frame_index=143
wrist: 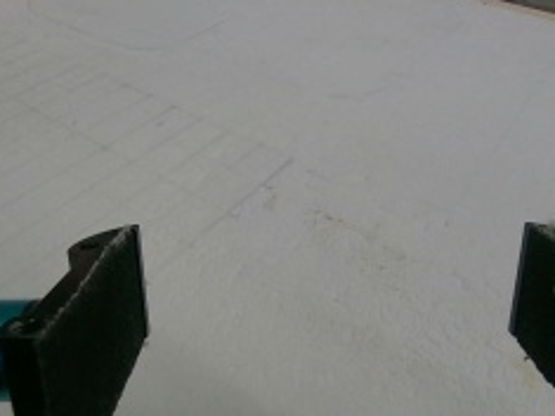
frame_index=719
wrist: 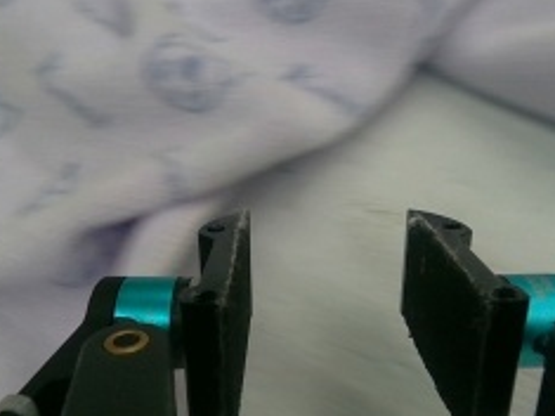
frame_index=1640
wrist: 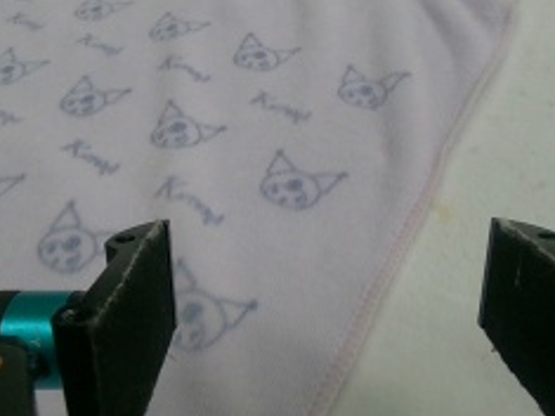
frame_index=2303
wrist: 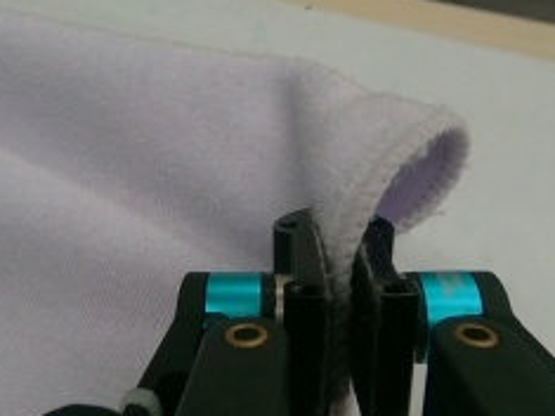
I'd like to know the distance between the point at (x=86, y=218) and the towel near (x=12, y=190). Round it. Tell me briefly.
Approximately 1 inch.
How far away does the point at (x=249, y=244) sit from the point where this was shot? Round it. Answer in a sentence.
I'd say 6 inches.
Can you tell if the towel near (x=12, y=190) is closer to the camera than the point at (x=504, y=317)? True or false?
False
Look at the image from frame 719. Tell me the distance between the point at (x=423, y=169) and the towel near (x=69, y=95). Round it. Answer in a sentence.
They're about 4 inches apart.
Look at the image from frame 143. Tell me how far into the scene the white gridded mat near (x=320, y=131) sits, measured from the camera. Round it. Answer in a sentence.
Its depth is about 10 inches.
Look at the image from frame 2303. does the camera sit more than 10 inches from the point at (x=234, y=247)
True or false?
False
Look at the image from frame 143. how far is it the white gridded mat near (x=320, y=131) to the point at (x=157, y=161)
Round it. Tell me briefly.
Just about 3 inches.
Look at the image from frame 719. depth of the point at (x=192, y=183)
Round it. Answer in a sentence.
It's roughly 5 inches from the lens.
